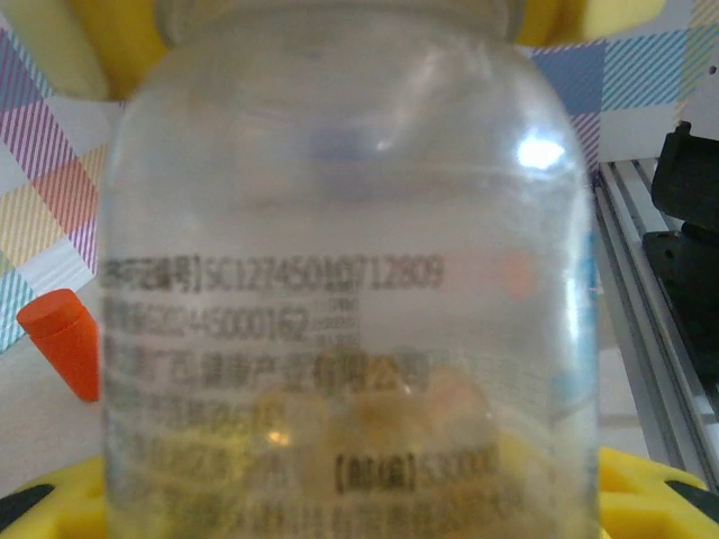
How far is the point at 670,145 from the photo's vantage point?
32.6 centimetres

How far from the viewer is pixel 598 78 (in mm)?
584

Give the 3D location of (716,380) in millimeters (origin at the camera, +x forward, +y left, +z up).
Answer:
(317, -264, -79)

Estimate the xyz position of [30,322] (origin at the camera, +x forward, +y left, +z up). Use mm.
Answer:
(393, 290, -47)

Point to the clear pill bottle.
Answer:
(338, 225)

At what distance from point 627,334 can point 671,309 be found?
0.041 m

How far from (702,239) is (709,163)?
7.6 centimetres

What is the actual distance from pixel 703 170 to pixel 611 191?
0.283 m

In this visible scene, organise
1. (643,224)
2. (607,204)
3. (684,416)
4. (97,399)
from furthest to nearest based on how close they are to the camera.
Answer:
(607,204) → (643,224) → (97,399) → (684,416)

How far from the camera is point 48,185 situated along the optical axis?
637 millimetres

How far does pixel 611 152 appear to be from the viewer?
24.94 inches

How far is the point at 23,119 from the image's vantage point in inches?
23.89

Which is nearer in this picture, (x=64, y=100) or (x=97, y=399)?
(x=97, y=399)

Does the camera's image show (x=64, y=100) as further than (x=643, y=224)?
Yes

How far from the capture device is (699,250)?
351mm

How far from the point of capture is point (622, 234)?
0.501 metres

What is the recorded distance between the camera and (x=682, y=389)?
325 mm

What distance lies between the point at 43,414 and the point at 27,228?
29.3 cm
